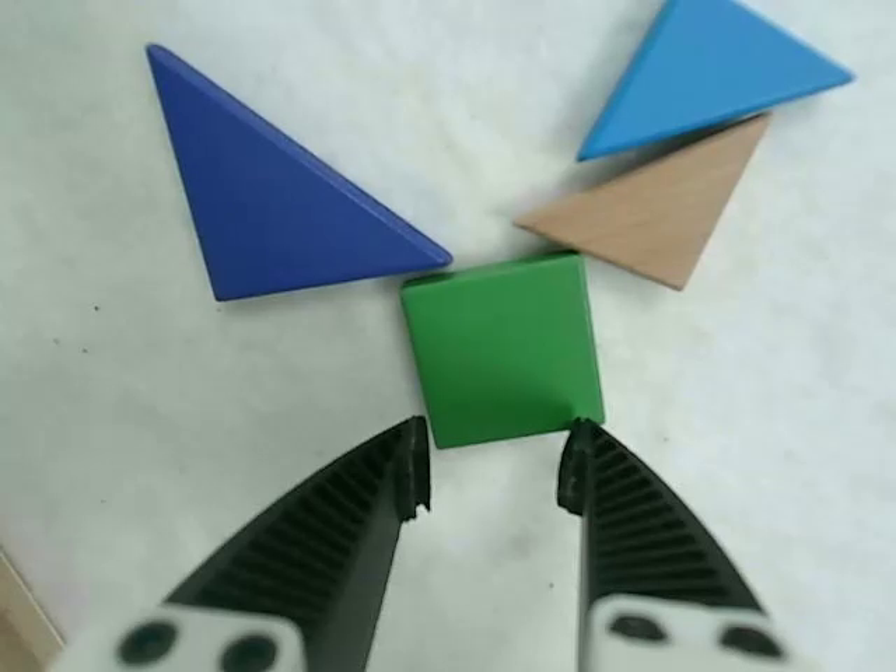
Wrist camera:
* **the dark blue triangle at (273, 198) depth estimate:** 4.6 inches
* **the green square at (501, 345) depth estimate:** 4.8 inches
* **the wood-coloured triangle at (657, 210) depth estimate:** 4.4 inches
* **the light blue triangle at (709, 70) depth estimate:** 4.1 inches
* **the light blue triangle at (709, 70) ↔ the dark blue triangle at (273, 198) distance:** 3.1 inches
